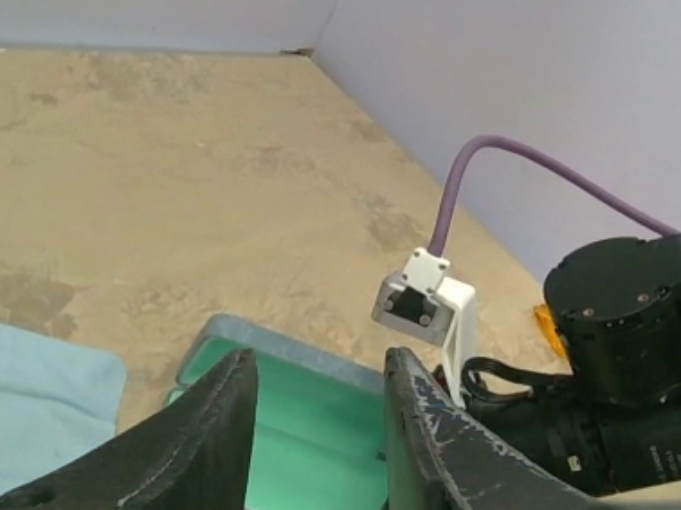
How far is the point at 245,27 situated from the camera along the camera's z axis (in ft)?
2.734

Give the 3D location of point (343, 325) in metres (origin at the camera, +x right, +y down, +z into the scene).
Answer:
(0.002, 0.056, 0.562)

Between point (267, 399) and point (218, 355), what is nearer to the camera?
point (218, 355)

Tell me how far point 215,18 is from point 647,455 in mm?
659

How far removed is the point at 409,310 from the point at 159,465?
0.896ft

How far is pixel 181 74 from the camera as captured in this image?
28.55 inches

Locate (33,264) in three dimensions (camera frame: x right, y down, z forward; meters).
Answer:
(-0.199, 0.006, 0.458)

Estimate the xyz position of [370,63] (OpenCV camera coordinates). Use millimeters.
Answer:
(39, -248, 905)

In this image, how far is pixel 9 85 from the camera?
577 millimetres

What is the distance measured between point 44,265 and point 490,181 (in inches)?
20.68

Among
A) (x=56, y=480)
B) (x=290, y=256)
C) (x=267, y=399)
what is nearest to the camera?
(x=56, y=480)

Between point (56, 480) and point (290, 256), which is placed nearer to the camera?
point (56, 480)

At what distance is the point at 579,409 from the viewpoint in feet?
1.097

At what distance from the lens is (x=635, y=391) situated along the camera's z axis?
1.002ft

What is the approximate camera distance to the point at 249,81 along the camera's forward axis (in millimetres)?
787

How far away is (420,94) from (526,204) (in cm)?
19.2

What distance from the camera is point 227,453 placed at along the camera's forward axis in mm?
110

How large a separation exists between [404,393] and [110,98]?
584 millimetres

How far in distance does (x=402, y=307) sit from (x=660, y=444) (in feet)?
0.441

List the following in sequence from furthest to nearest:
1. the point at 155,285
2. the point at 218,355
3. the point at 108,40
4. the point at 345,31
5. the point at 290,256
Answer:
the point at 345,31
the point at 108,40
the point at 290,256
the point at 155,285
the point at 218,355

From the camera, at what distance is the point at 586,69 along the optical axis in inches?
28.66

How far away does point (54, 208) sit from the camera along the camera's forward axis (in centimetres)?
50.2

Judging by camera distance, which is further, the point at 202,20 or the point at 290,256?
the point at 202,20
